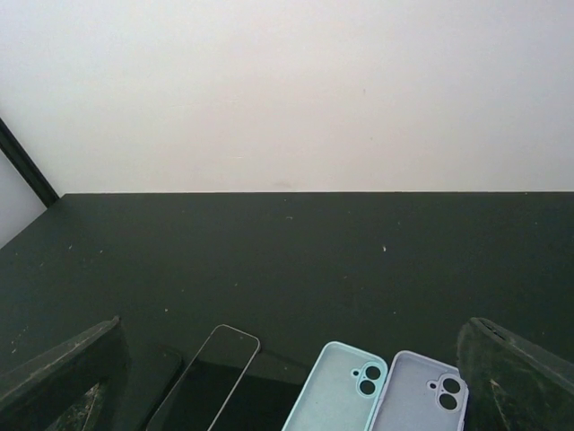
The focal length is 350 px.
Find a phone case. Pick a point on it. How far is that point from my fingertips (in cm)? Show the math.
Where the fingertips would meet: pixel (293, 338), depth ≈ 9.6 cm
Phone case: pixel (334, 403), depth ≈ 36.4 cm
Forward = object depth - fingertip depth = 36.4 - 9.6 = 26.8 cm
Right of the fingertips ≈ 5.0 cm
Down from the fingertips ≈ 16.2 cm
Distance = sqrt(forward^2 + right^2 + down^2) = sqrt(26.8^2 + 5.0^2 + 16.2^2) = 31.7 cm
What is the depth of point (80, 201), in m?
0.840
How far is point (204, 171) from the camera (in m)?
0.719
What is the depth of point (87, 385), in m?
0.077
